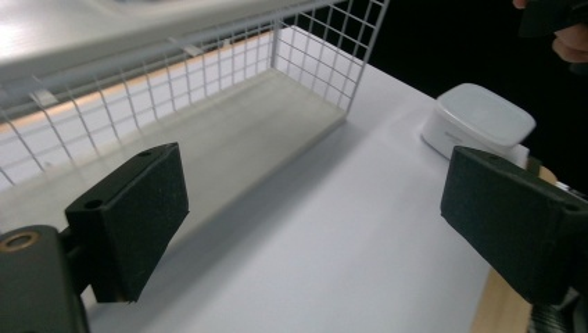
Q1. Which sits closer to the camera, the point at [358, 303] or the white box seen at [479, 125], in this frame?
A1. the point at [358, 303]

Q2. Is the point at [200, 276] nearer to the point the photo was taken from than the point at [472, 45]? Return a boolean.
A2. true

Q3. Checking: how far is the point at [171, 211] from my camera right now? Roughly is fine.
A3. 9 cm

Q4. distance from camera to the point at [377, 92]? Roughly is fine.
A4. 52 cm

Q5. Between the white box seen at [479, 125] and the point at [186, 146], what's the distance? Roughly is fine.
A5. 37 cm

